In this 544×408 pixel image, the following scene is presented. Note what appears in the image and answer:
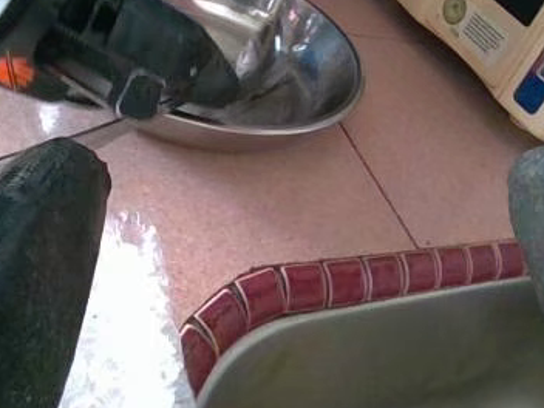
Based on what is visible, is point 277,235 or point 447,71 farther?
point 447,71

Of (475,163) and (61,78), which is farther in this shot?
(475,163)

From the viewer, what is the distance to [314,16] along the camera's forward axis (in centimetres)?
34.7

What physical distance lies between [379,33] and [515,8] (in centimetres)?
10.8

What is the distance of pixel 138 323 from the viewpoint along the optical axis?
0.168 m

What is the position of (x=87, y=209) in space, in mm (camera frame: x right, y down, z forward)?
(-26, 1, 89)

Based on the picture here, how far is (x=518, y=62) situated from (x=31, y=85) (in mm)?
265

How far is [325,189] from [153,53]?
0.119 meters

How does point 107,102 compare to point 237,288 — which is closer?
point 107,102

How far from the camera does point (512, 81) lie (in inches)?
13.58

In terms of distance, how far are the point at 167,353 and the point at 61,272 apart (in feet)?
0.312

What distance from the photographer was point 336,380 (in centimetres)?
30.9

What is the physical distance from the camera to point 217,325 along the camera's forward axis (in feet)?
0.748

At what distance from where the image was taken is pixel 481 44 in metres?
0.360

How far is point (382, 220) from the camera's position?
28.9 cm

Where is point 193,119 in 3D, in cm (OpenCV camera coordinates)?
(-3.2, -3.5, 25.3)

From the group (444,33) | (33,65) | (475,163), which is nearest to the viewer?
(33,65)

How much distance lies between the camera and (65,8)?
17.4 cm

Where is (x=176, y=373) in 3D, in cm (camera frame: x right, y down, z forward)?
(-2.5, 4.4, 16.6)

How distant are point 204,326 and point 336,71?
0.162m

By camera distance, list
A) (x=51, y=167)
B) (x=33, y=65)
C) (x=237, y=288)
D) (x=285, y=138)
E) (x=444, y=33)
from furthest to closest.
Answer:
(x=444, y=33) > (x=285, y=138) > (x=237, y=288) > (x=33, y=65) > (x=51, y=167)

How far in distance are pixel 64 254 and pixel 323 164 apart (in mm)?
229

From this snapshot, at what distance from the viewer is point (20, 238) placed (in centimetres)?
7.1
